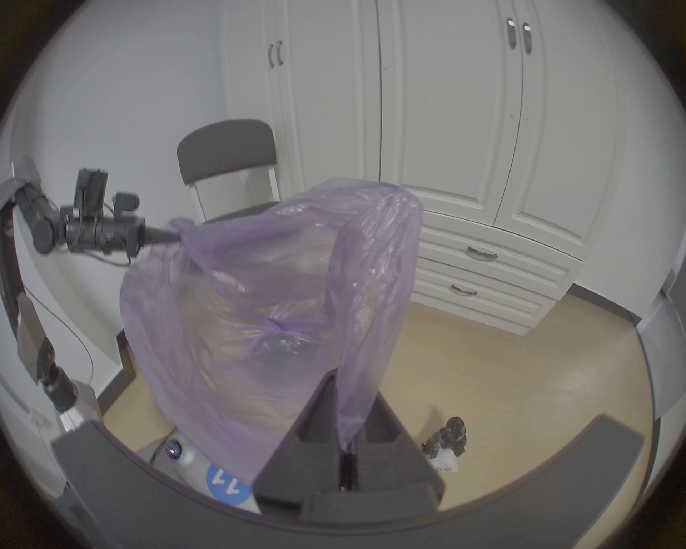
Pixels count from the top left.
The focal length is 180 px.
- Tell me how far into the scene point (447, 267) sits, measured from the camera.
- Roughly 65.3 cm.
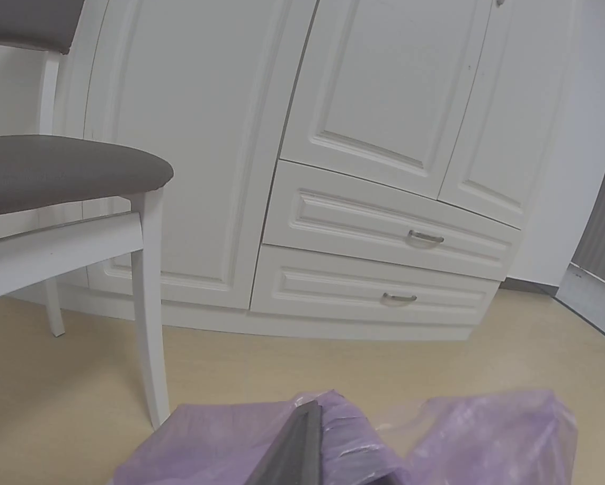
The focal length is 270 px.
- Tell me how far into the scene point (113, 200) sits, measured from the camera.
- Roughly 51.2 cm.
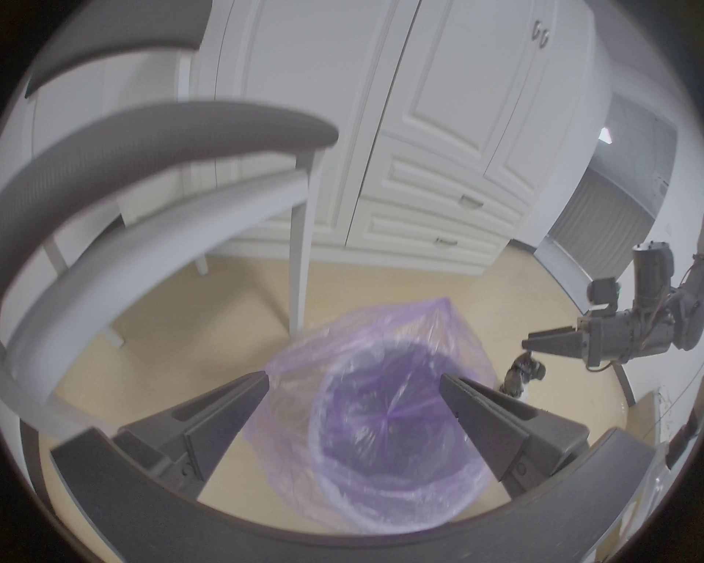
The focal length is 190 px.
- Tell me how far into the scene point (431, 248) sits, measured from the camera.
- Roughly 71.9 cm.
